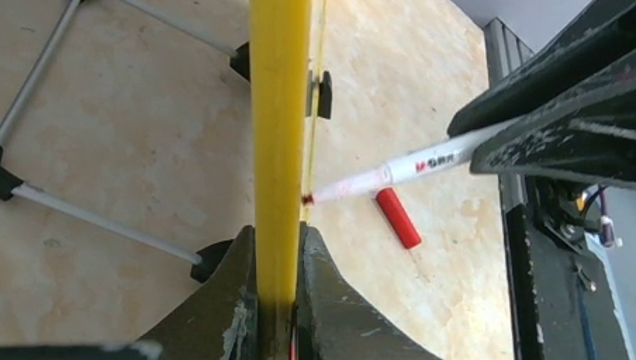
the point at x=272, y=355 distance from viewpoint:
0.12 m
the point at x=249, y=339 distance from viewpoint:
0.10 m
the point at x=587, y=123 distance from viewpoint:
0.22 m
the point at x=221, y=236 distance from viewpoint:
0.30 m
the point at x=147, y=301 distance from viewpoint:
0.25 m
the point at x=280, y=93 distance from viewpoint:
0.07 m
